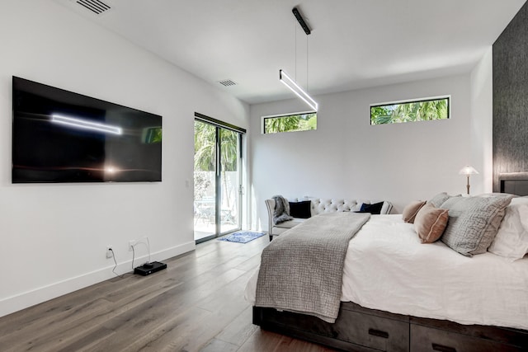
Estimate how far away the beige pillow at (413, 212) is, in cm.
290.2
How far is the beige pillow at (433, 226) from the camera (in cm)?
196.9
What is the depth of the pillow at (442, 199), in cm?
281.3
